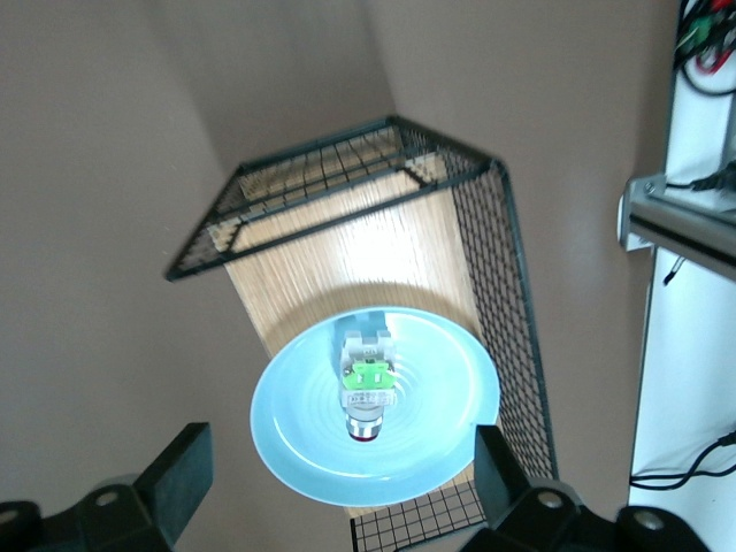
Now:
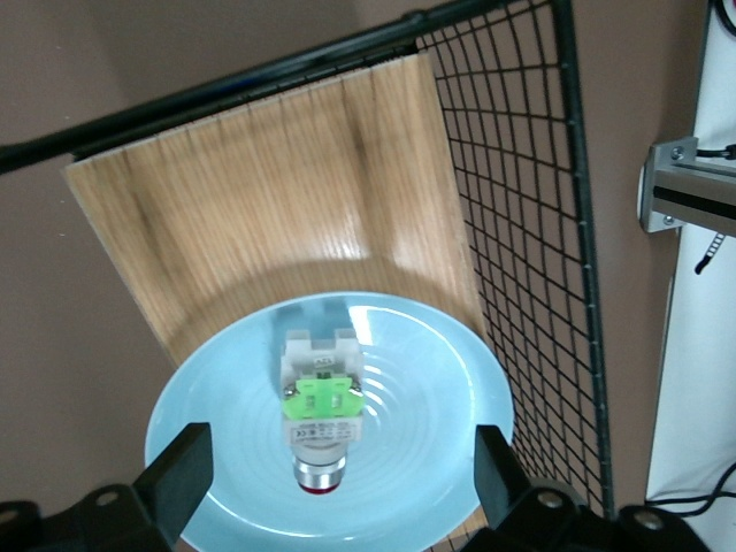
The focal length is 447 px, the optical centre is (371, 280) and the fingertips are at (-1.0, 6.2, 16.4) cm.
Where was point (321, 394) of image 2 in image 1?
[368, 373]
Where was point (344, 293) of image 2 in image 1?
[383, 308]
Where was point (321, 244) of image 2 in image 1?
[368, 273]
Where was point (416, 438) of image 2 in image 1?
[432, 407]
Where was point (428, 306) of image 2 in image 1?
[440, 317]
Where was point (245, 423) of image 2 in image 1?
[313, 392]
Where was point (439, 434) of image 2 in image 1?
[448, 405]
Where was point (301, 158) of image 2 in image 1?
[358, 219]
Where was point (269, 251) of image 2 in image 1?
[334, 278]
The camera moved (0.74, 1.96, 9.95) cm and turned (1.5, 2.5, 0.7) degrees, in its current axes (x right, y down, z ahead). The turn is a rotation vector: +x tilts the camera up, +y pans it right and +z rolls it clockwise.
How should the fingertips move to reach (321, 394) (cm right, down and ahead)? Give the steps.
In image 1: (368, 373)
Lens distortion: small
Corrected for the turn = (368, 373) rotated by (-1.5, -2.5, -0.7) degrees = (350, 386)
Shift in x = 350 - 321 = 29 px
Pixels from centre = 350 - 371 = -21 px
Depth = (focal length * move right - pixels from centre * move ahead) / shift = (447 * 0.74 - (-21) * 9.95) / 29 = (330.78 - (-208.95)) / 29 = 539.73 / 29 = 18.6 cm
Right of the camera = (x - centre x) * depth / focal length = (321 - 371) * 18.6 / 447 = -2.1 cm
Down from the camera = (y - centre y) * depth / focal length = (394 - 280) * 18.6 / 447 = 4.7 cm
From the fingertips = (right, down, depth) - fingertips = (-2.1, 4.7, 18.6) - (-1.0, 6.2, 16.4) = (-1.1, -1.5, 2.2) cm
Between the fingers? no
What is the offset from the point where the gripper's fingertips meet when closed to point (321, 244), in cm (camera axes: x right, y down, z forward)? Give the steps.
In image 1: (368, 273)
Lens distortion: small
Corrected for the turn = (368, 273) rotated by (-1.5, -2.5, -0.7) degrees = (348, 285)
Shift in y = 285 - 244 = 41 px
Pixels from centre = 285 - 280 = 5 px
Depth = (focal length * move down - pixels from centre * move ahead) / shift = (447 * 1.96 - 5 * 9.95) / 41 = (876.12 - 49.75) / 41 = 826.37 / 41 = 20.2 cm
Right of the camera = (x - centre x) * depth / focal length = (321 - 371) * 20.2 / 447 = -2.3 cm
Down from the camera = (y - centre y) * depth / focal length = (244 - 280) * 20.2 / 447 = -1.6 cm
From the fingertips = (right, down, depth) - fingertips = (-2.3, -1.6, 20.2) - (-1.0, 6.2, 16.4) = (-1.3, -7.8, 3.8) cm
Between the fingers? no
